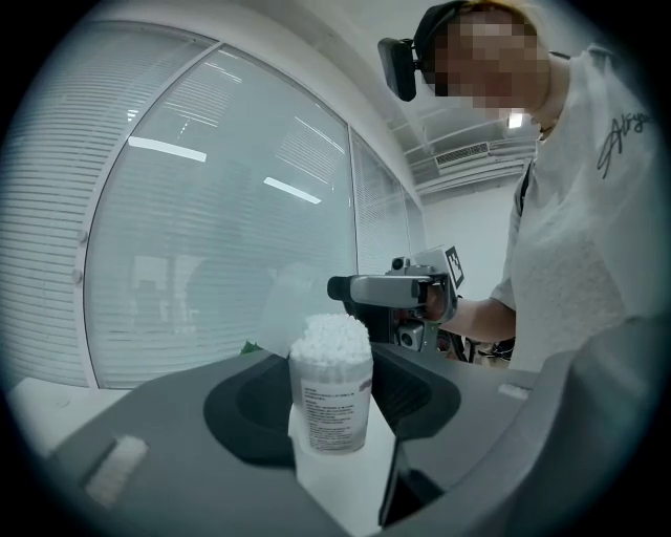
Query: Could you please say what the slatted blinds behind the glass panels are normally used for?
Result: Blocking light and giving privacy
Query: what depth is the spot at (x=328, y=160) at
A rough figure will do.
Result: 0.8 m or so.
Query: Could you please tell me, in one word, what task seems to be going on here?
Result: Gripping
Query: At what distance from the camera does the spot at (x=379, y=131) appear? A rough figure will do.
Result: 1.5 m from the camera.
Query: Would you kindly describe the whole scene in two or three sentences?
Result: A clear labelled cup heaped with small white pieces stands in front of dark gripper jaws. On the right, a person in a light T-shirt with a device strapped to their head is holding a grey handheld device. Behind them are large glass panels with blinds and a white ceiling with lights.
